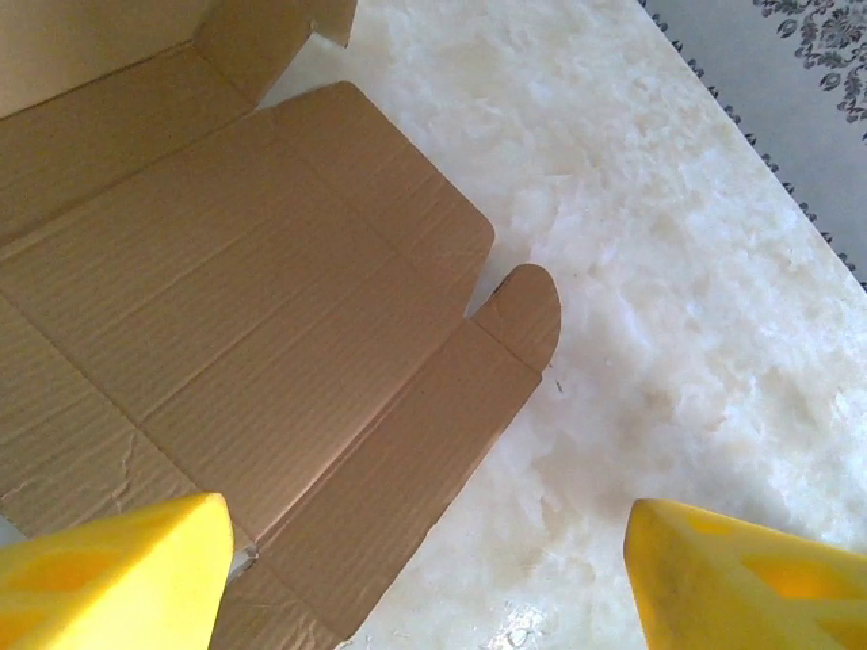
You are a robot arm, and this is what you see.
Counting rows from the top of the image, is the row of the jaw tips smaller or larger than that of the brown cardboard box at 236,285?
larger

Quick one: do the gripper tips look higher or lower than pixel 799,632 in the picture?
higher

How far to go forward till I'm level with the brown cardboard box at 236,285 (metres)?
about 0.151 metres

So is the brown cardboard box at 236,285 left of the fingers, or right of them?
left

